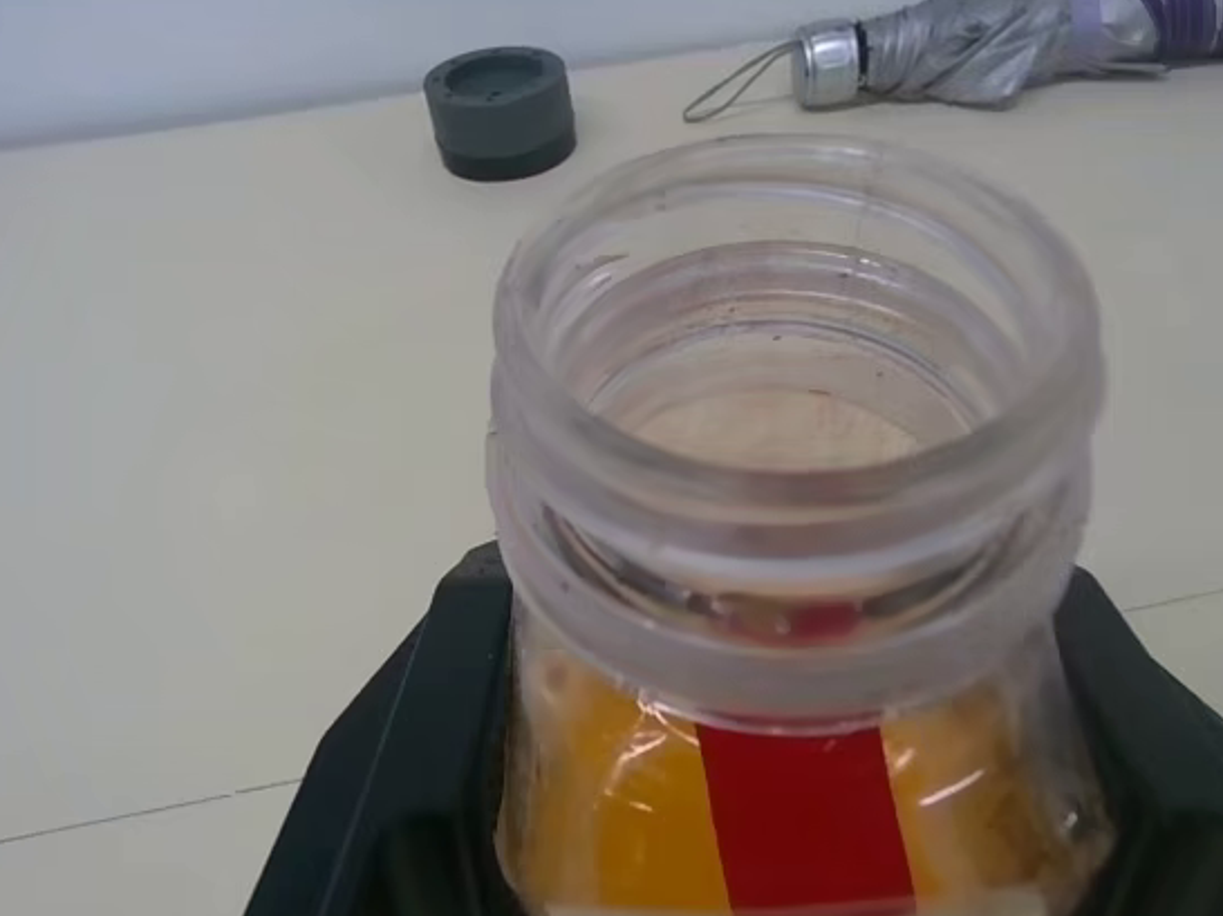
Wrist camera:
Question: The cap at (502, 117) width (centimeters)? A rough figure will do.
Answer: 6 centimeters

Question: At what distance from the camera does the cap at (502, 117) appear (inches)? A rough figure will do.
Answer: 15 inches

